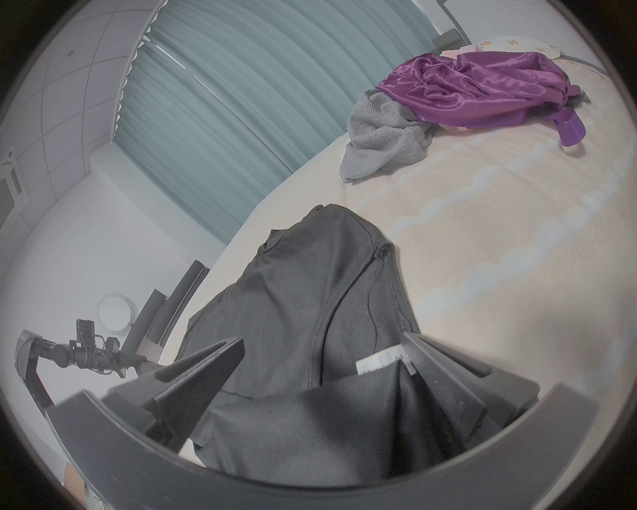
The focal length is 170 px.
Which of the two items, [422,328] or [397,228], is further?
[397,228]

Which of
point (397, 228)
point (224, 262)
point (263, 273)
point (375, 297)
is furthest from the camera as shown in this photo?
point (224, 262)

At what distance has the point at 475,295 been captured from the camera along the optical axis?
7.3cm

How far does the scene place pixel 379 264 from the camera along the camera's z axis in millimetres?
131

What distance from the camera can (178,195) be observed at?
188.7cm

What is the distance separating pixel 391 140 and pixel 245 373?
0.335 metres

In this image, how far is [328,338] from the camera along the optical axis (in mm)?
118

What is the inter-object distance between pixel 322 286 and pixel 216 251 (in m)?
2.716

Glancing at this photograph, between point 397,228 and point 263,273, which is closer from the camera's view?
point 397,228

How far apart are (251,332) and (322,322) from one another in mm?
114

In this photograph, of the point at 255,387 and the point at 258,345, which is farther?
the point at 258,345

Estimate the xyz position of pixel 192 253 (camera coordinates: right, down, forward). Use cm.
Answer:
(-173.8, -2.9, 204.9)

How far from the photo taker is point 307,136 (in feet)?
4.128

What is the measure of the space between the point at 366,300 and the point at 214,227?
2.665m

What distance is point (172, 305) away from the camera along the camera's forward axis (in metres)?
1.611

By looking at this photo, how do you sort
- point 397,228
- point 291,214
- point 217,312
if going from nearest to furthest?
point 397,228, point 217,312, point 291,214

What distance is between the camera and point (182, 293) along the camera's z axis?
1.761 m

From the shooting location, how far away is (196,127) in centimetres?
123.9

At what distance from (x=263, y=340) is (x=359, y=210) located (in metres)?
0.190

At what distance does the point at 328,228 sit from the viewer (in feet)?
0.666

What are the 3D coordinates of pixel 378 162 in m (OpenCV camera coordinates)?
(0.086, -0.132, 0.219)

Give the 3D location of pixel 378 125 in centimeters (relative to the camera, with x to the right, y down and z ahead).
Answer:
(8.9, -19.3, 21.1)

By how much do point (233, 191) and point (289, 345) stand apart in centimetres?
205.5
